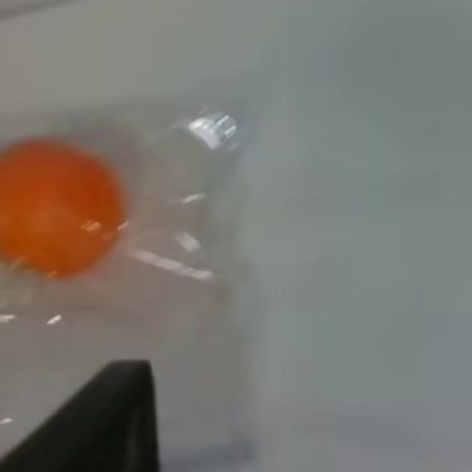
[request] if the hand moves 8.8 inches straight ahead, does it still fall short of the bag @ (64, 324)
Answer yes or no.
[reply] yes
[request] Which way should the end effector shift to line up with the bag @ (64, 324), left or right?
[reply] left
